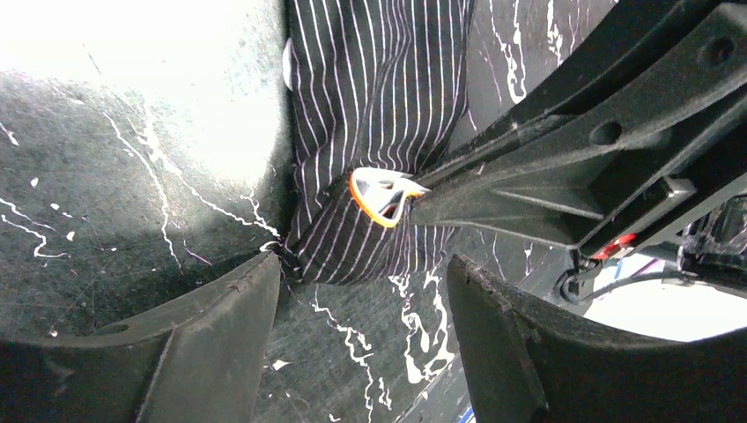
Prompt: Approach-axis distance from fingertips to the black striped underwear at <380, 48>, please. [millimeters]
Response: 65 mm

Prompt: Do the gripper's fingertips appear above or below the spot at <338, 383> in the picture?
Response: above

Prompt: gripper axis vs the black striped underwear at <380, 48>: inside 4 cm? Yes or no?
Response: no

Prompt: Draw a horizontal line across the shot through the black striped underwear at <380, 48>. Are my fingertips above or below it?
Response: below

